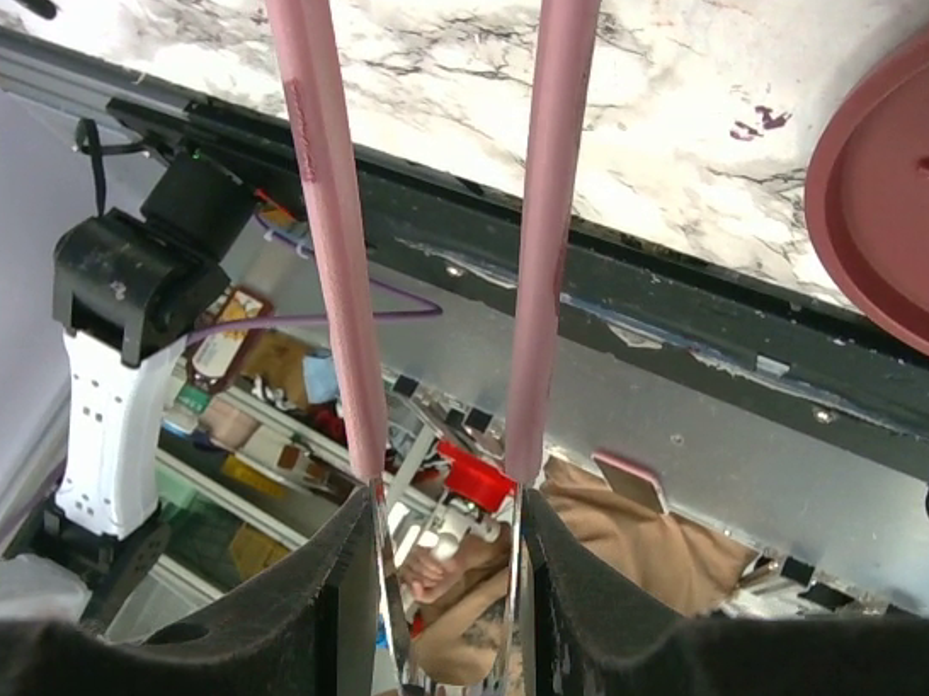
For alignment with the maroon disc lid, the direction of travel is right.
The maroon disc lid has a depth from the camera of 18 cm.
